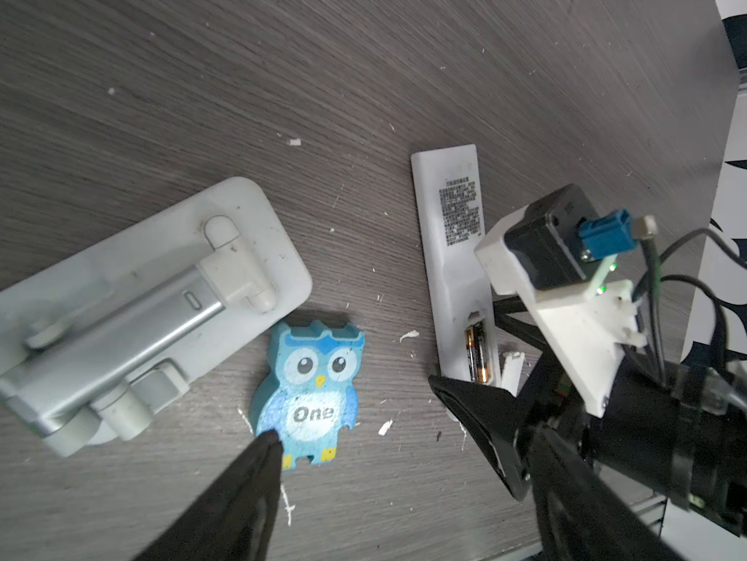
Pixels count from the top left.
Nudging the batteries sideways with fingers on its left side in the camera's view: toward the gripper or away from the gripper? away from the gripper
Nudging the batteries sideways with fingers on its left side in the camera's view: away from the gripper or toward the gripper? away from the gripper
